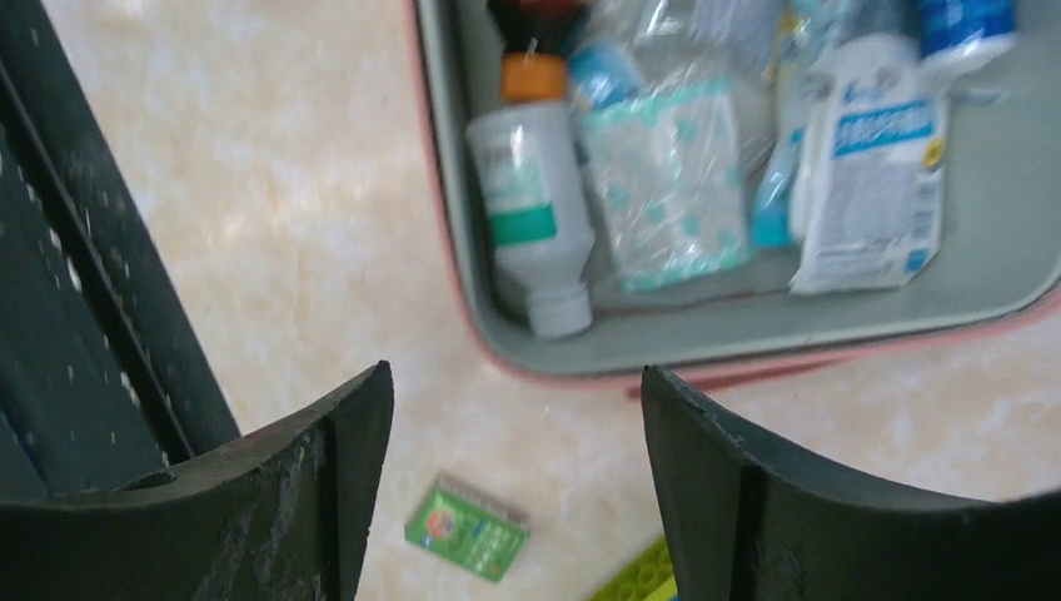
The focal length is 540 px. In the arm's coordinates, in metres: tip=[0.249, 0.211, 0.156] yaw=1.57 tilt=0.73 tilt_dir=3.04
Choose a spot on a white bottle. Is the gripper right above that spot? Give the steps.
White bottle: at (521, 140)
Where the gripper would land: (502, 329)
Gap right in the image: about 0.008 m
Gap up in the image: about 0.077 m
Image right, in the arm's axes = (cos(yaw), sin(yaw)) = (cos(1.57), sin(1.57)) = (0.001, 1.000)
Image up, in the arm's axes = (-sin(yaw), cos(yaw)) = (-1.000, 0.001)
Move = gap right * image right + gap up * image up = 0.008 * (0.001, 1.000) + 0.077 * (-1.000, 0.001) = (-0.077, 0.008) m
Target = tip + move = (0.249, 0.211) + (-0.077, 0.008) = (0.172, 0.219) m
Distance to move = sqrt((-0.077)^2 + 0.008^2) = 0.077 m
Lined up (within 0.02 m)? 0.077 >= 0.02, so no
